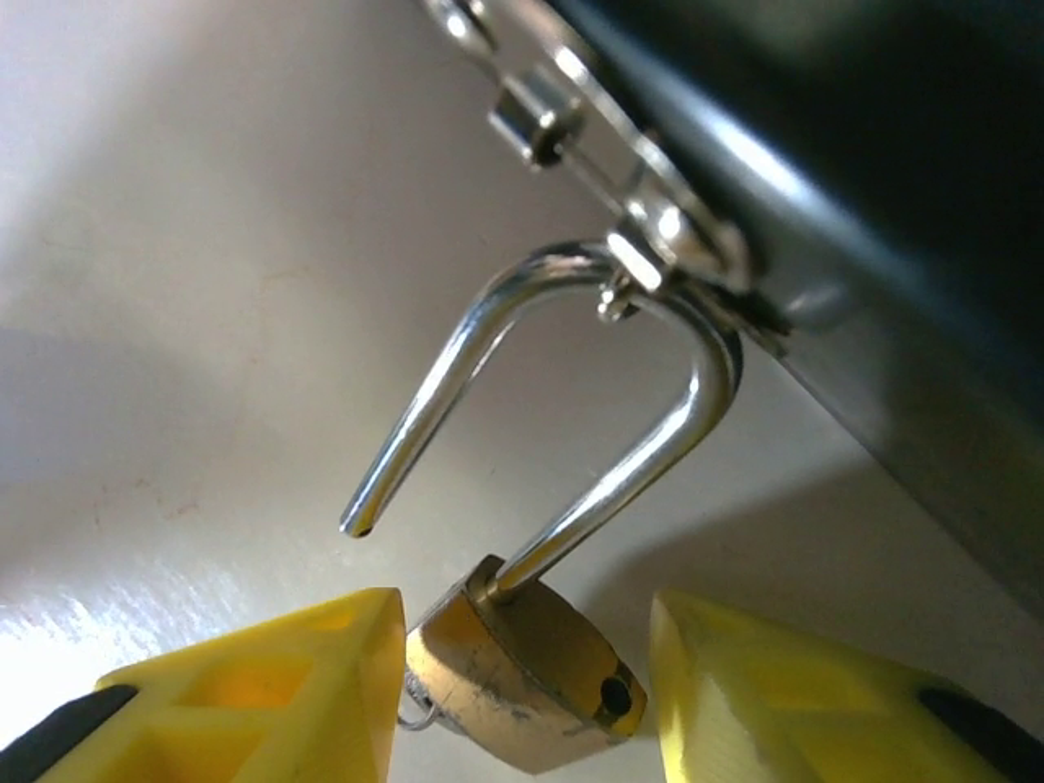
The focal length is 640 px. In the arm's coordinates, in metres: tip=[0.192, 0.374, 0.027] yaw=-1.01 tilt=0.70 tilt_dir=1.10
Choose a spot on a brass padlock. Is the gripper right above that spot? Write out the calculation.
Brass padlock: pixel (522, 694)
Where the gripper would land: (527, 620)
Gap right in the image ≈ 0.004 m
Gap up in the image ≈ -0.007 m
Image right, in the arm's axes = (cos(yaw), sin(yaw)) = (cos(-1.01), sin(-1.01)) = (0.532, -0.847)
Image up, in the arm's axes = (-sin(yaw), cos(yaw)) = (0.847, 0.532)
Move = gap right · image right + gap up · image up = 0.004 · (0.532, -0.847) + (-0.007) · (0.847, 0.532) = (-0.004, -0.007) m
Goal = tip + move = (0.192, 0.374) + (-0.004, -0.007) = (0.188, 0.367) m
Distance to move = √((-0.004)² + (-0.007)²) = 0.008 m
Lined up (within 0.02 m)? 0.008 < 0.02, so yes
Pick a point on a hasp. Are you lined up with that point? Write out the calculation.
Hasp: pixel (661, 243)
Where the gripper would land: (527, 620)
Gap right in the image ≈ 0.029 m
Gap up in the image ≈ 0.039 m
Image right, in the arm's axes = (cos(yaw), sin(yaw)) = (cos(-1.01), sin(-1.01)) = (0.532, -0.847)
Image up, in the arm's axes = (-sin(yaw), cos(yaw)) = (0.847, 0.532)
Move = gap right · image right + gap up · image up = 0.029 · (0.532, -0.847) + 0.039 · (0.847, 0.532) = (0.048, -0.004) m
Goal = tip + move = (0.192, 0.374) + (0.048, -0.004) = (0.240, 0.370) m
Distance to move = √(0.048² + (-0.004)²) = 0.048 m
Lined up (within 0.02 m)? 0.048 ≥ 0.02, so no
